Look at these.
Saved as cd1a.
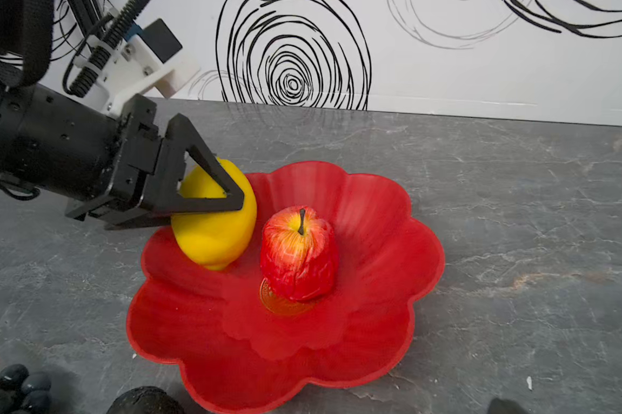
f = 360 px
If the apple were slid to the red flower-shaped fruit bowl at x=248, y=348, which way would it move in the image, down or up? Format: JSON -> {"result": "down"}
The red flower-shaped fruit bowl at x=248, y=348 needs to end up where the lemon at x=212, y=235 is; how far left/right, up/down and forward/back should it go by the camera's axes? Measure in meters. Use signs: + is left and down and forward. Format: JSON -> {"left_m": 0.027, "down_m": -0.086, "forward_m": -0.008}
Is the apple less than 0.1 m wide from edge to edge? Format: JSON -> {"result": true}
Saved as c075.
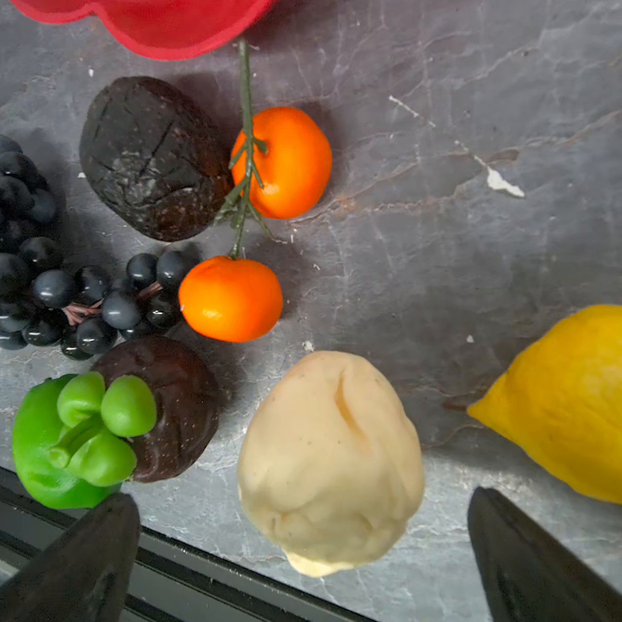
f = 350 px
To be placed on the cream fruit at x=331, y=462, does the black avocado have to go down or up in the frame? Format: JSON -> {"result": "down"}
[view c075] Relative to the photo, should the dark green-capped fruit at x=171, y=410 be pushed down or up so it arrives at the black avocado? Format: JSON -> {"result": "up"}
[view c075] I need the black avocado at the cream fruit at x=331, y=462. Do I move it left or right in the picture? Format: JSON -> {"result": "right"}
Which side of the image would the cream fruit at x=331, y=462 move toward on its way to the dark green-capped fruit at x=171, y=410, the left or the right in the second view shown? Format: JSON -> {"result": "left"}
